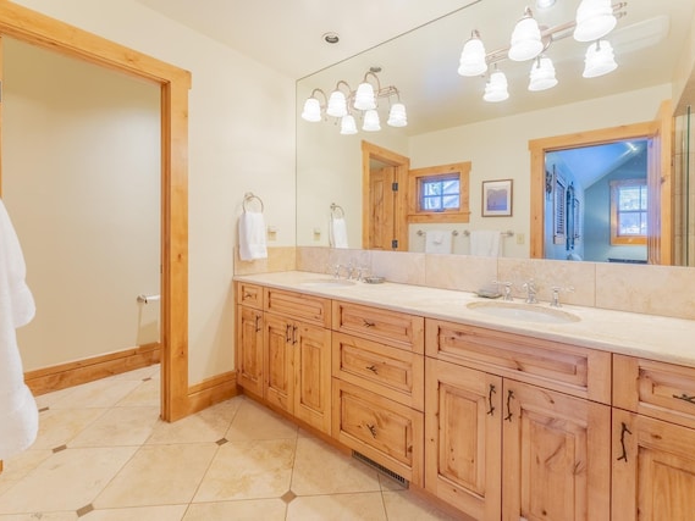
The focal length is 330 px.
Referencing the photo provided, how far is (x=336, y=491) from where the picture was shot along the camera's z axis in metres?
1.55

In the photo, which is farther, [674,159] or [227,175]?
[227,175]

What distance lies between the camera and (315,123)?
2.75 m

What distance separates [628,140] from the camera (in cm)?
142

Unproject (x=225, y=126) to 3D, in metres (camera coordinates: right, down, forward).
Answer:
(-0.85, -0.95, 2.39)

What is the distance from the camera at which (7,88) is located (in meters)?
2.36

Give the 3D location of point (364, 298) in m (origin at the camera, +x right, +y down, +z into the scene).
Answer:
(0.09, 0.18, 1.62)

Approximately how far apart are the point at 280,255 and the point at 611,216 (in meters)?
2.19

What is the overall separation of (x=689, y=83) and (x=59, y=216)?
12.4 feet

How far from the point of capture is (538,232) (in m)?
1.66

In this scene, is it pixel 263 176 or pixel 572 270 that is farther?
pixel 263 176

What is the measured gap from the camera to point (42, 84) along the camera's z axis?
8.17 ft

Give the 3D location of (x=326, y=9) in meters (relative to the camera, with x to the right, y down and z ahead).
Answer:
(-0.12, -1.45, 1.93)

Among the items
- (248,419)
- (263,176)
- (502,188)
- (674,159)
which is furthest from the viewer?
(263,176)

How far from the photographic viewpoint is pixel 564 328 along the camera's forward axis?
1.09 m

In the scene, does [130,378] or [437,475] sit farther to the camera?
[130,378]

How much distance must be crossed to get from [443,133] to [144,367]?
3.11 metres

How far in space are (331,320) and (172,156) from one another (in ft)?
4.69

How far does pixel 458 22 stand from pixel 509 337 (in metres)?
1.79

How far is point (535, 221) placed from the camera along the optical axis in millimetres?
1676

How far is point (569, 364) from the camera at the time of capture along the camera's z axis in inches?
40.9

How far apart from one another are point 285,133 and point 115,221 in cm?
160

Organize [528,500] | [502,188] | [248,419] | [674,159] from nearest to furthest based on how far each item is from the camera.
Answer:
[528,500] < [674,159] < [502,188] < [248,419]
